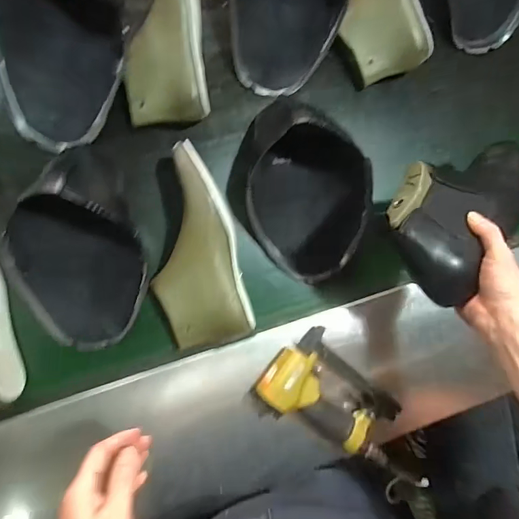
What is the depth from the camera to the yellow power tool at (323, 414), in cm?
60.2
